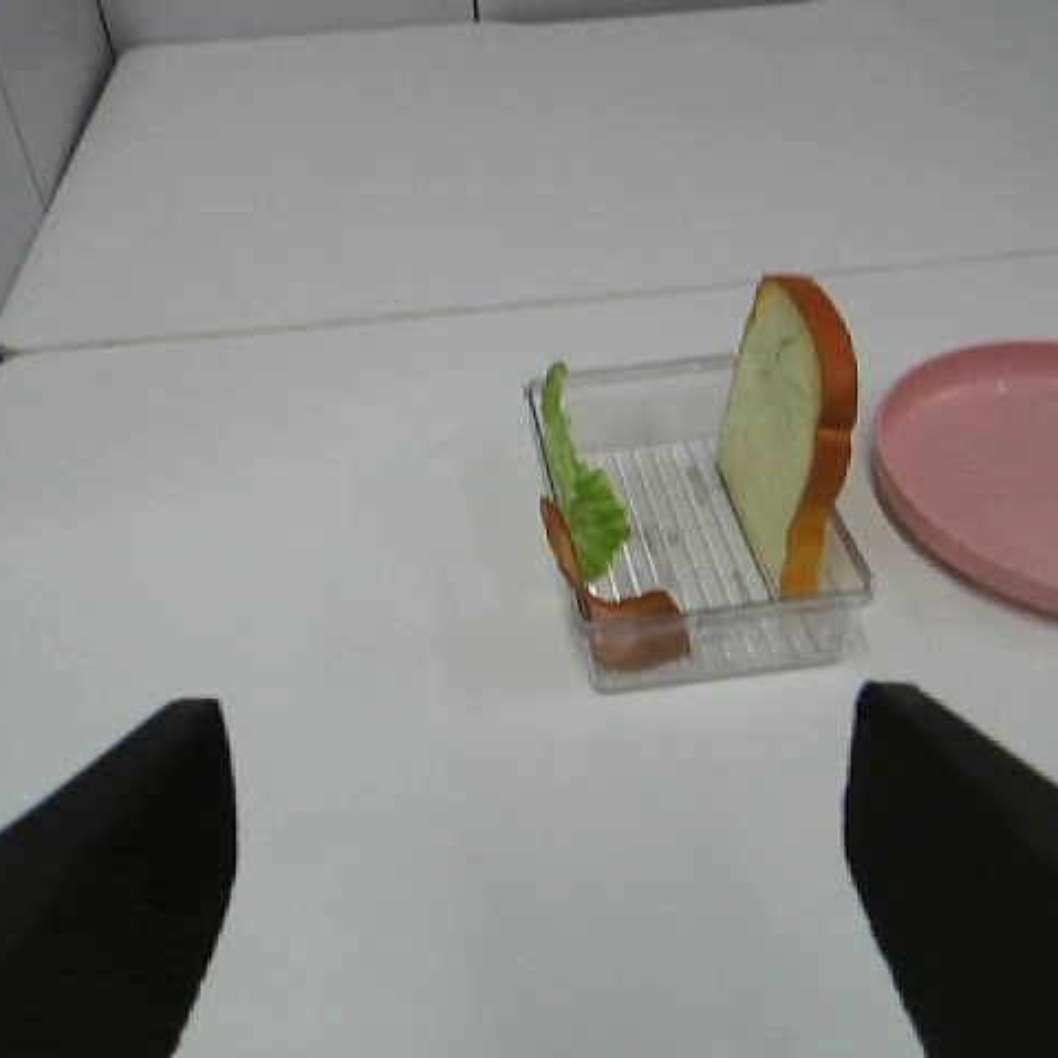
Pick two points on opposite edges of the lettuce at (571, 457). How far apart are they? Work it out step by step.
True size ≈ 9.8 cm
Edges: (544, 386), (612, 563)
Apparent size = sqrt((612 - 544)^2 + (563 - 386)^2) = 190 px
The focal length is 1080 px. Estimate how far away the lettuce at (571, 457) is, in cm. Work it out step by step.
Depth = focal length * true size / apparent size = 1080 * 9.8 / 190 = 55.7 cm
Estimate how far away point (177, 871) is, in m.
0.10
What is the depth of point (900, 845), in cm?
10.6
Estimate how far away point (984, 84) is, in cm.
103.9
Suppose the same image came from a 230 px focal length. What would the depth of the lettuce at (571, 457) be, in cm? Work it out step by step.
Depth = focal length * true size / apparent size = 230 * 9.8 / 190 = 11.9 cm
